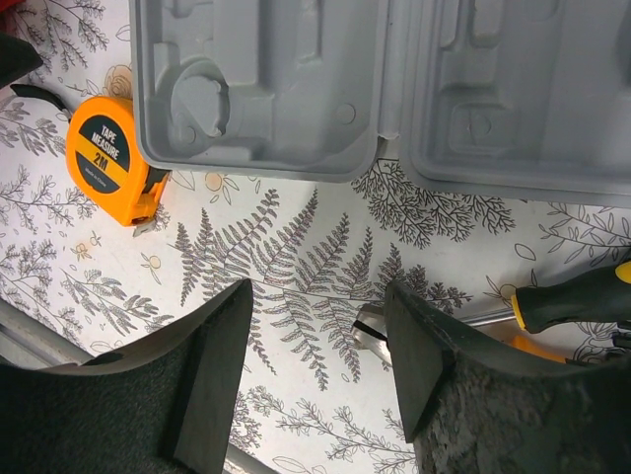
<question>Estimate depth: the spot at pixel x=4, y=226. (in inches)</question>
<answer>11.1 in</answer>
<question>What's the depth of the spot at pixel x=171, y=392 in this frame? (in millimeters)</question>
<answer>71 mm</answer>
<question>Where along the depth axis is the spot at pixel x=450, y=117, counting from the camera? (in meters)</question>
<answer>0.144 m</answer>
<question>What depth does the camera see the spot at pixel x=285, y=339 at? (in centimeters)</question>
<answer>20.3 cm</answer>
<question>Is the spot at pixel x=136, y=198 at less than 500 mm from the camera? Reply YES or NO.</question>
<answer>YES</answer>
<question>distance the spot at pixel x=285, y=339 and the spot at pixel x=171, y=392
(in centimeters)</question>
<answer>13.4 cm</answer>
